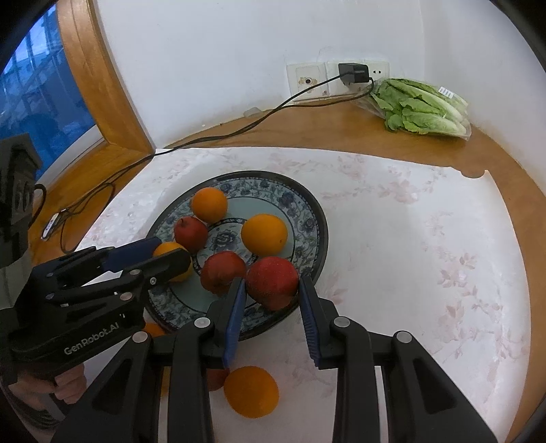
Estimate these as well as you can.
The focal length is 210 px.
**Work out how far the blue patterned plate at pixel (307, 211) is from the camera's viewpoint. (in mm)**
It's roughly 179 millimetres from the lens.

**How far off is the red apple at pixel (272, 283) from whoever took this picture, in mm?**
Looks like 107 millimetres.

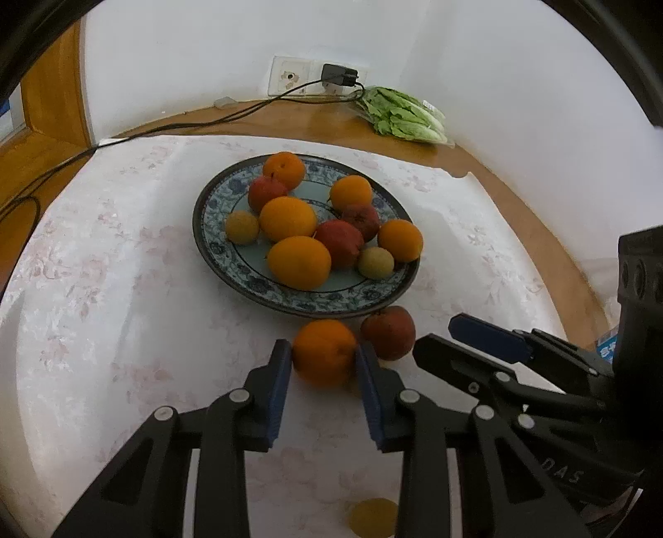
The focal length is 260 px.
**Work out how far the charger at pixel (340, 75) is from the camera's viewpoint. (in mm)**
It's roughly 370 millimetres from the lens.

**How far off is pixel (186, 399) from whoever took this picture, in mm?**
Looks like 110 millimetres.

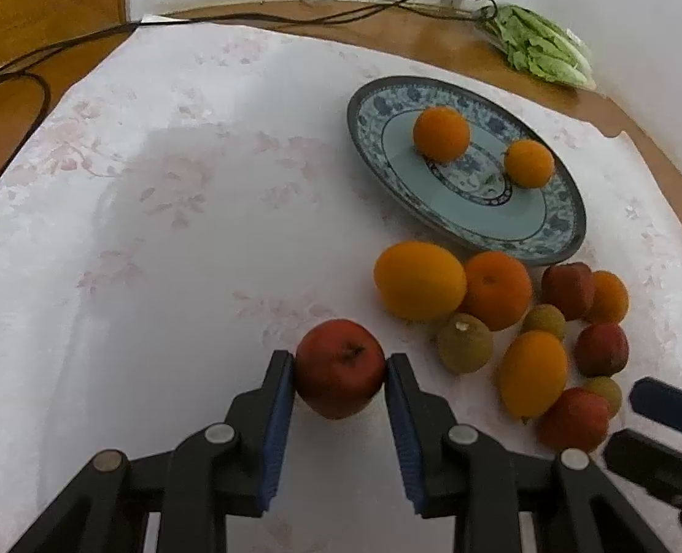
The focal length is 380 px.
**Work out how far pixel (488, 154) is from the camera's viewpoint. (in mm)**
It's roughly 249 millimetres from the lens.

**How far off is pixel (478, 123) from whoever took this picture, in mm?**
Looks like 268 millimetres.

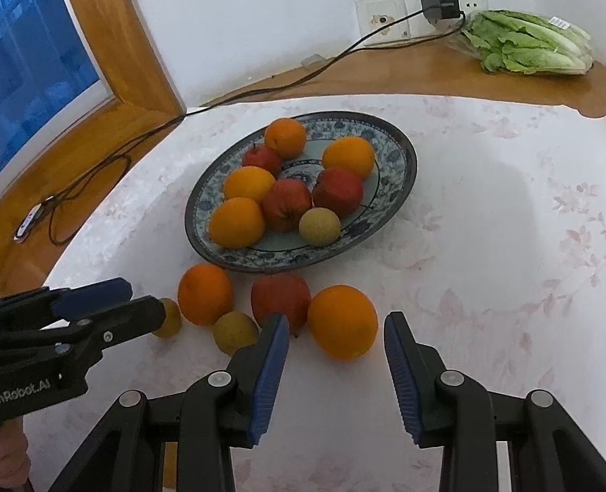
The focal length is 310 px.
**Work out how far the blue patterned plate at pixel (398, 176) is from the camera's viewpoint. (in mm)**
It's roughly 195 millimetres from the lens.

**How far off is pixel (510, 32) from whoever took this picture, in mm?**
Looks like 271 millimetres.

